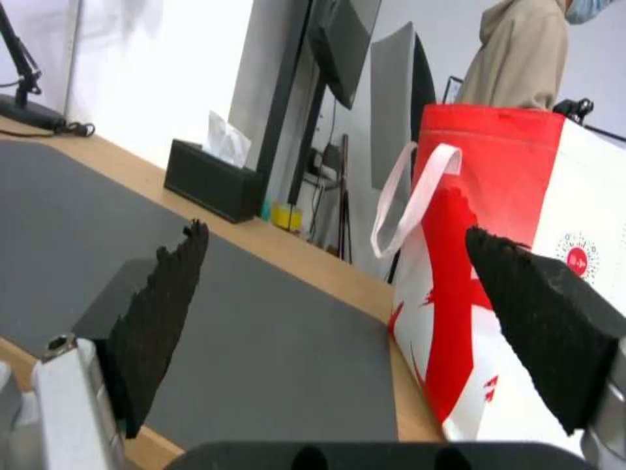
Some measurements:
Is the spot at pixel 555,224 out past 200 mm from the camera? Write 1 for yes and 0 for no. 1
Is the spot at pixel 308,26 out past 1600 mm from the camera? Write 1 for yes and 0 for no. 0
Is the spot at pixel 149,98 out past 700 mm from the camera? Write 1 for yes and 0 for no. 1
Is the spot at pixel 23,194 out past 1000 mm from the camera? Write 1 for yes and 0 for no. 0
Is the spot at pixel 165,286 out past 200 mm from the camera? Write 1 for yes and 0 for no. 0
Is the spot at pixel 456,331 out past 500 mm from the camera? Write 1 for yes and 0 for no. 0
